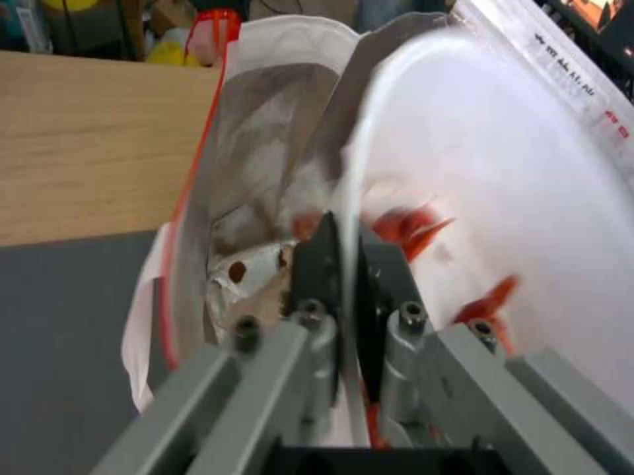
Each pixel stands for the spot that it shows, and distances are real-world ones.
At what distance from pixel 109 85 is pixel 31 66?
0.335 ft

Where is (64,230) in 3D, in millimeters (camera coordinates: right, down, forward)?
(-311, -6, 389)

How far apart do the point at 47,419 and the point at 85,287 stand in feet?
0.36

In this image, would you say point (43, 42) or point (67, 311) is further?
point (43, 42)

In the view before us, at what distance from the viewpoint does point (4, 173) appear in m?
0.39

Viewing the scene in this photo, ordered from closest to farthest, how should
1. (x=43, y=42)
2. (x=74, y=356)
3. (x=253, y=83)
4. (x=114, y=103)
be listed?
(x=253, y=83)
(x=74, y=356)
(x=114, y=103)
(x=43, y=42)

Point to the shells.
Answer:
[409,227]

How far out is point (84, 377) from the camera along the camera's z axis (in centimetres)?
33.9

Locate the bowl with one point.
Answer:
(502, 172)

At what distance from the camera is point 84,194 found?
0.41 metres

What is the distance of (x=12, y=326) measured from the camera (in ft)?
1.10

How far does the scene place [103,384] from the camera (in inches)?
13.42

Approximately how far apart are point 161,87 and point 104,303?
28.9 centimetres

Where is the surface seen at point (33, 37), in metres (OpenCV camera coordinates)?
(-0.609, -0.322, 0.681)

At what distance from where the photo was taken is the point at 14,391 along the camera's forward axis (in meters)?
0.32

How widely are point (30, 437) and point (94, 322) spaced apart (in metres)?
0.10

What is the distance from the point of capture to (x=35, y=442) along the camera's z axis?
1.005 feet

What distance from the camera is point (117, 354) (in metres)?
0.36

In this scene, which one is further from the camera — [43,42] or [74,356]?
[43,42]
